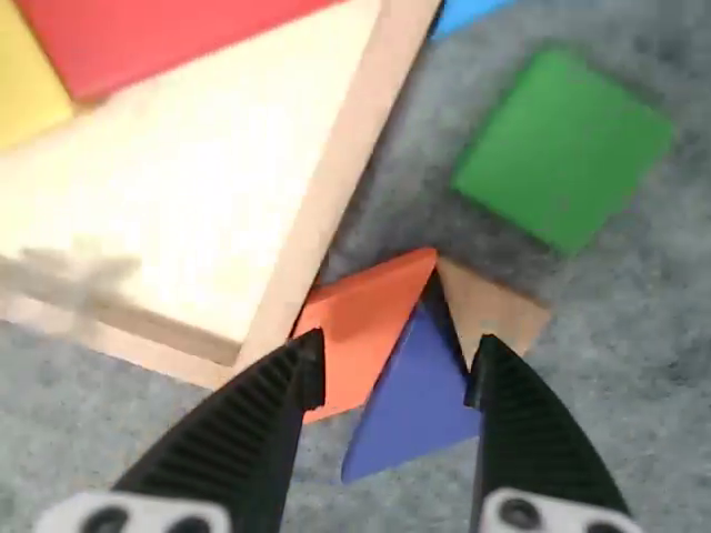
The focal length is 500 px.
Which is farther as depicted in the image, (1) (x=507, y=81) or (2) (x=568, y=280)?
(2) (x=568, y=280)

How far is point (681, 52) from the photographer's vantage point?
0.108 meters

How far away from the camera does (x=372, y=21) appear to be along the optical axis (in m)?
0.105

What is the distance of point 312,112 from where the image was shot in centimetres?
11.3

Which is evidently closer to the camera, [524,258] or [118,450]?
[524,258]

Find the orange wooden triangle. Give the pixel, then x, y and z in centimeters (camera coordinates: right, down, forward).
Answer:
(361, 327), at (0.3, 1.8, 13.2)

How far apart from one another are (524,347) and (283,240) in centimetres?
6.9

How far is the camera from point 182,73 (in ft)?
0.361

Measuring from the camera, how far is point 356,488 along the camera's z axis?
0.541 feet

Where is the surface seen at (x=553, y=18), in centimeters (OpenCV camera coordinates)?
(4.3, -5.0, 10.6)

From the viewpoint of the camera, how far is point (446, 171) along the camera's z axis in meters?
0.121

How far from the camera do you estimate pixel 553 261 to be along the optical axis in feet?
0.427

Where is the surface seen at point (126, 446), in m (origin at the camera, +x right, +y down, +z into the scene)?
(-0.071, 0.059, 0.160)

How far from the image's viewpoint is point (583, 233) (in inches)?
4.56

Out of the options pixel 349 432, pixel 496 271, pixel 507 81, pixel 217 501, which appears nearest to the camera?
pixel 217 501

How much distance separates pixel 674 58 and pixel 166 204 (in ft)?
0.392

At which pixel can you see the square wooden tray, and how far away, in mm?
(353, 183), 113 mm

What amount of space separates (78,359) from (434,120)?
0.391 ft

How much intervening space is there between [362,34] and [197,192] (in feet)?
0.173
